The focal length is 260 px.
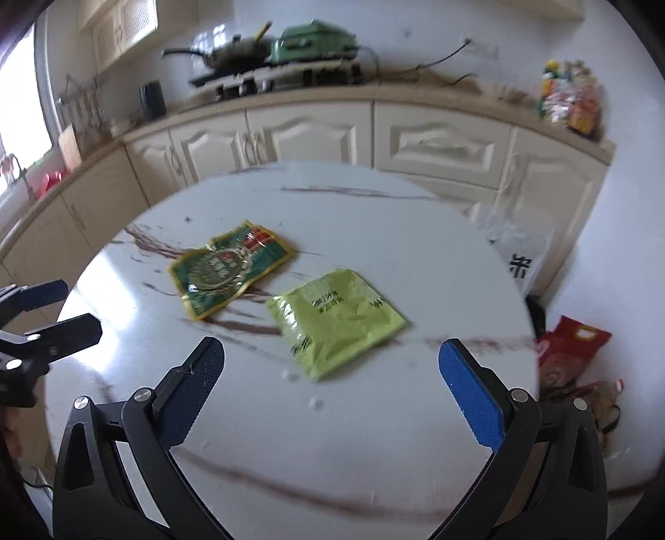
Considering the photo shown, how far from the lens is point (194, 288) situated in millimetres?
218

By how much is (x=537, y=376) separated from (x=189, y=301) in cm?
29.9

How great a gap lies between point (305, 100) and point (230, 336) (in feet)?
2.24

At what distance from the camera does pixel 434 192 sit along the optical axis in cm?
71.3

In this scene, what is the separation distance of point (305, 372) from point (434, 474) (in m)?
0.11

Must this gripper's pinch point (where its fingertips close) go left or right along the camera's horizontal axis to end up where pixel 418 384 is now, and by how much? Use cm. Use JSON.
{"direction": "right", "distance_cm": 5.8}

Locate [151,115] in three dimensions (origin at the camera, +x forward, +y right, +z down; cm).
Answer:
(96.0, -95.7, -81.6)

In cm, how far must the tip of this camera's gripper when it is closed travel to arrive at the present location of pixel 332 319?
5.3

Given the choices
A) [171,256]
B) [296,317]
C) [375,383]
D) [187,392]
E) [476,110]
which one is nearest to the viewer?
[187,392]

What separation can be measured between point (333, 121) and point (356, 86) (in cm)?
12.6

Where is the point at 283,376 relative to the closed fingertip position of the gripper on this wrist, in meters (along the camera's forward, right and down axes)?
(0.033, -0.032, 0.039)

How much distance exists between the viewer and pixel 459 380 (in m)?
0.08

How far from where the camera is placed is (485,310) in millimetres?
182

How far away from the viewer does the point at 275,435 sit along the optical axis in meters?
0.13

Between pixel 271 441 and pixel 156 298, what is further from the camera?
pixel 156 298

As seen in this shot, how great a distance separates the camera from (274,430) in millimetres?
136

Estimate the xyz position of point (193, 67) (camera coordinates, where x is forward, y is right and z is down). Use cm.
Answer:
(100.7, -79.7, -117.2)

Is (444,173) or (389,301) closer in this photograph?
(389,301)

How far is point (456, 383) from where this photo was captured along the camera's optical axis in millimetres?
84

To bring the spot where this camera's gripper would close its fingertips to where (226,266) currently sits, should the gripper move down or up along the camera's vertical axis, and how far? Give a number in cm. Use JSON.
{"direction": "up", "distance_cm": 3.6}

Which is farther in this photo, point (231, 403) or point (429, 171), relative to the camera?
point (429, 171)

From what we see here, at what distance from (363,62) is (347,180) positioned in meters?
0.97

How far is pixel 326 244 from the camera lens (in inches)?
9.97

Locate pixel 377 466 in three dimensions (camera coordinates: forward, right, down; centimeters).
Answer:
(11.5, 2.8, 11.8)

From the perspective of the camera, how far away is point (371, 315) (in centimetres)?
18.6

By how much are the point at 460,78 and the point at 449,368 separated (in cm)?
124.4

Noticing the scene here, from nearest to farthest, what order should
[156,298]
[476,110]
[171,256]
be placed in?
[156,298], [171,256], [476,110]
